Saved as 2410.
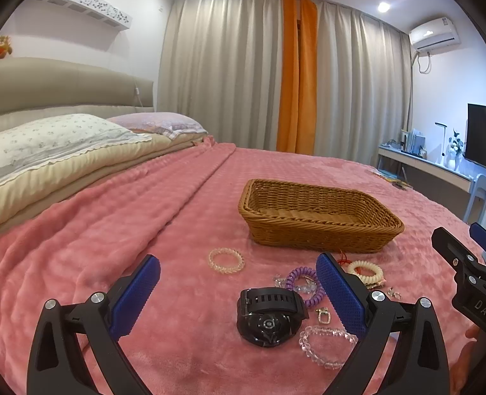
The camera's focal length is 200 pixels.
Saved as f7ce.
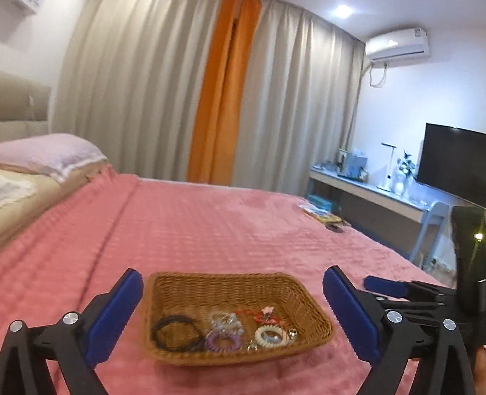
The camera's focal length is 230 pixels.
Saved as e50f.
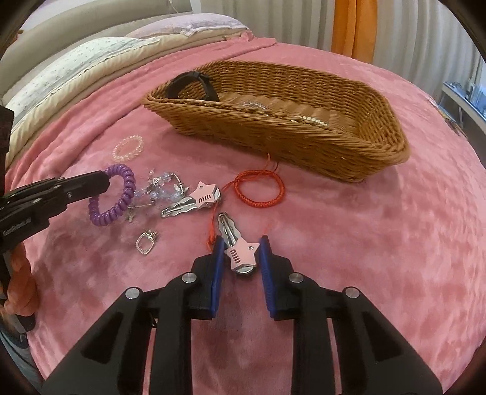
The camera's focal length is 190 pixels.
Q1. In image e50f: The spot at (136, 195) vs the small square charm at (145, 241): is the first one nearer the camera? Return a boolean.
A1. false

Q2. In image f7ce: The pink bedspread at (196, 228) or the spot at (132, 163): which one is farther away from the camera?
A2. the spot at (132, 163)

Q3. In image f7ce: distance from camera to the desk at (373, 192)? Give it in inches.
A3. roughly 59.7 inches

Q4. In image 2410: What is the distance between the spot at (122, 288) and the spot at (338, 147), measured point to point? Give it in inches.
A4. roughly 89.8 inches

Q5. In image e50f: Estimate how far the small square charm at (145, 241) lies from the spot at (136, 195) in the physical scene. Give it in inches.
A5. roughly 2.1 inches

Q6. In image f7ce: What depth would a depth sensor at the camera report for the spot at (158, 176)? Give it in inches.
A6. roughly 75.2 inches

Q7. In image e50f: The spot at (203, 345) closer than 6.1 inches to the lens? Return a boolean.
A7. true

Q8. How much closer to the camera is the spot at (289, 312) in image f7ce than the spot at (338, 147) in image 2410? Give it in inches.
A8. 61.9 inches

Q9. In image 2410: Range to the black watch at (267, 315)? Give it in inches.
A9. roughly 5.2 inches

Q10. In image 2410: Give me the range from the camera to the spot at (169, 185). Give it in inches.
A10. roughly 19.1 inches

